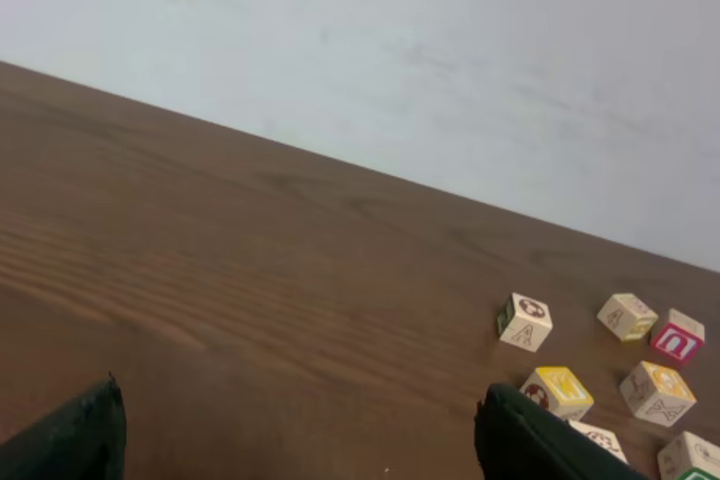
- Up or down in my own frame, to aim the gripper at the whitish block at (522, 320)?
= down
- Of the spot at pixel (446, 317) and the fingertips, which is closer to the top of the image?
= the spot at pixel (446, 317)
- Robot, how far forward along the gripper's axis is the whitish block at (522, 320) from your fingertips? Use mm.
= 245
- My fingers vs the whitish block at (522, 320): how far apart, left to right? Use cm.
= 16.8 to the right
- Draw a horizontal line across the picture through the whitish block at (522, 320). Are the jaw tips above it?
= no
